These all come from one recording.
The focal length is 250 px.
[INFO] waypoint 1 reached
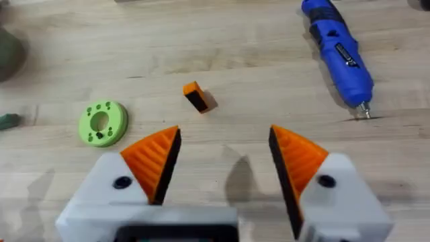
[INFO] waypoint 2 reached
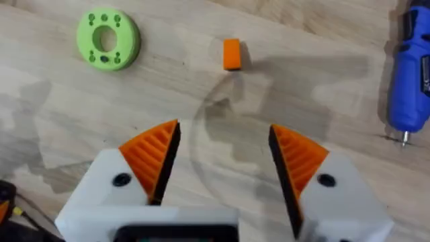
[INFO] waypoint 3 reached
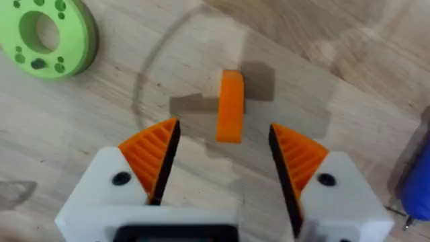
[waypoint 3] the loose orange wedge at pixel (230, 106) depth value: 0.19 meters
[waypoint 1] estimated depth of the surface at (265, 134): 0.39 meters
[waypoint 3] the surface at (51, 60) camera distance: 0.24 meters
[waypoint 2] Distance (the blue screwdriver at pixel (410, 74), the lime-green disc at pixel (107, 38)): 0.41 meters
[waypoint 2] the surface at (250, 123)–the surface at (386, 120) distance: 0.19 meters
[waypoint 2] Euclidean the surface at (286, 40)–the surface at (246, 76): 0.07 meters
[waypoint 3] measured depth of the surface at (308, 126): 0.27 meters
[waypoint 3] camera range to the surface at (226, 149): 0.28 meters
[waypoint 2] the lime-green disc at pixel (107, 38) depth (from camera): 0.37 meters
